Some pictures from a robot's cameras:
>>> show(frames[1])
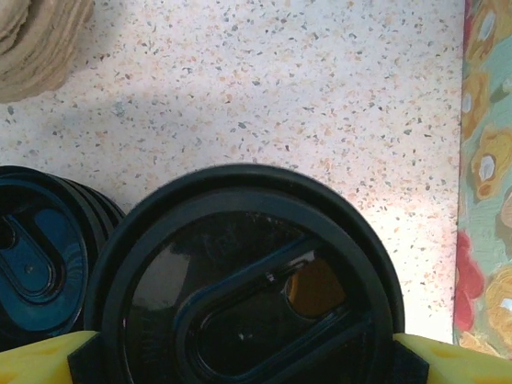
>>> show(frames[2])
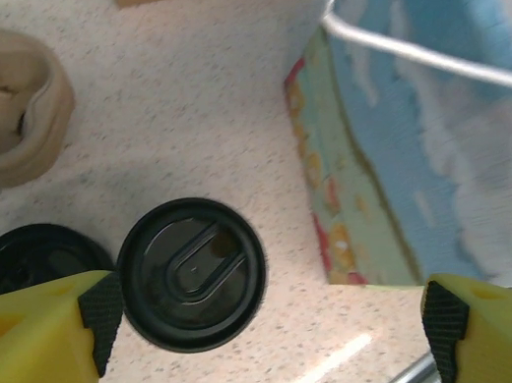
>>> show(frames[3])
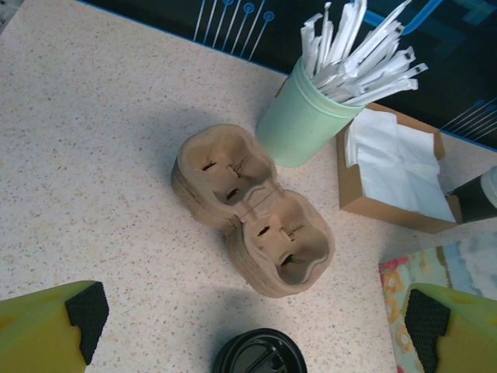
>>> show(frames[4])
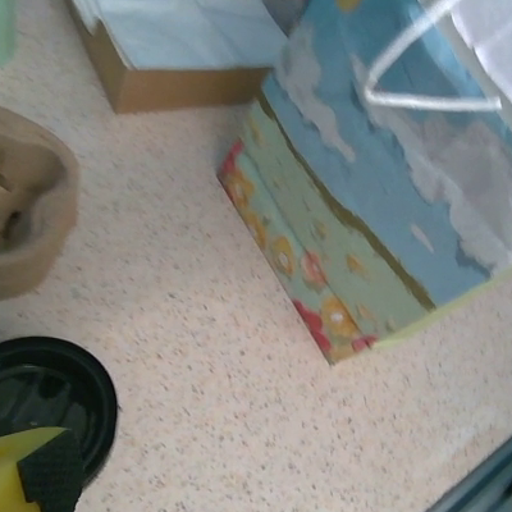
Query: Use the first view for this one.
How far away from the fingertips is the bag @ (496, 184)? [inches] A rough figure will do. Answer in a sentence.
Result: It's 6 inches.
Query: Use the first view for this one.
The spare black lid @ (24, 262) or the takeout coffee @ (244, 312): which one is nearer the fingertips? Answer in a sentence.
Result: The takeout coffee sits closer.
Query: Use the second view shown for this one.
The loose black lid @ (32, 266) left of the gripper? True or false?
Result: True.
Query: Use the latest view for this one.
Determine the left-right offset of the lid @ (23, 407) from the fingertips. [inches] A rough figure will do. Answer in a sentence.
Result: My estimate is 6 inches left.
